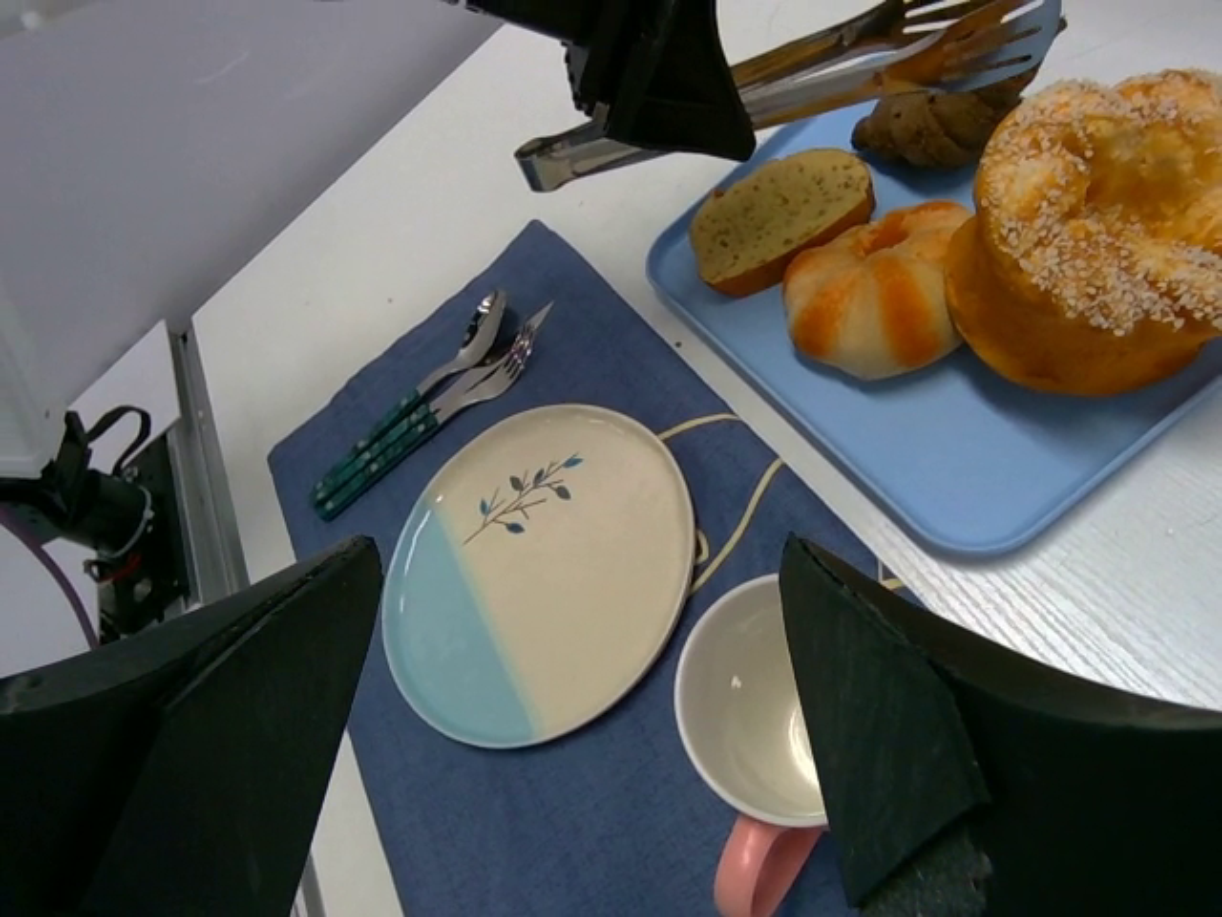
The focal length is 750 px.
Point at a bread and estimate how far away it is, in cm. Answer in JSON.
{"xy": [808, 195], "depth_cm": 44.4}
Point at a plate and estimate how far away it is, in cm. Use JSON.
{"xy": [541, 572], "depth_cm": 43.4}
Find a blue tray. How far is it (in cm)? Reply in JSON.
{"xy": [978, 459], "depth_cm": 35.0}
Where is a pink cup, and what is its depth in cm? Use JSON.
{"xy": [736, 692], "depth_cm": 27.6}
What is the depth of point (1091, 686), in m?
0.079
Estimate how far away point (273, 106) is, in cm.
77.2
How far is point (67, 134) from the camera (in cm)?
71.1
